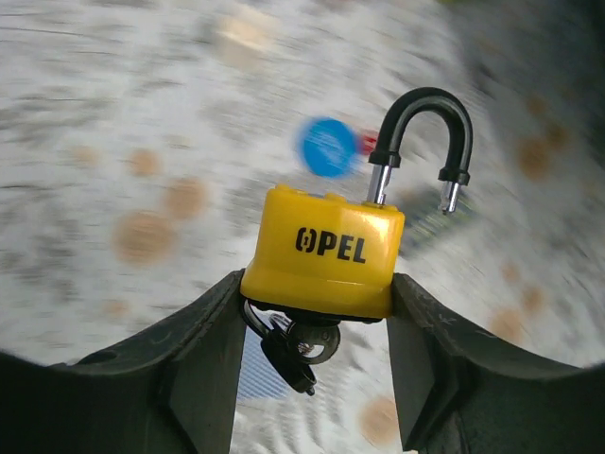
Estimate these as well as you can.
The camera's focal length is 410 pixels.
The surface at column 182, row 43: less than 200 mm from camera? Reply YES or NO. NO
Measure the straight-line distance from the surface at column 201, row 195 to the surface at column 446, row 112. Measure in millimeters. Around 217 mm
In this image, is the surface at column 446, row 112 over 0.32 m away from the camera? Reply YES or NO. NO
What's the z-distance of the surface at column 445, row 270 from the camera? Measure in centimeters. Around 35.9 cm
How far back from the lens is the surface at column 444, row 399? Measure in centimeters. Around 8.0 cm
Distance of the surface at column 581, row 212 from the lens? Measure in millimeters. Around 407 mm
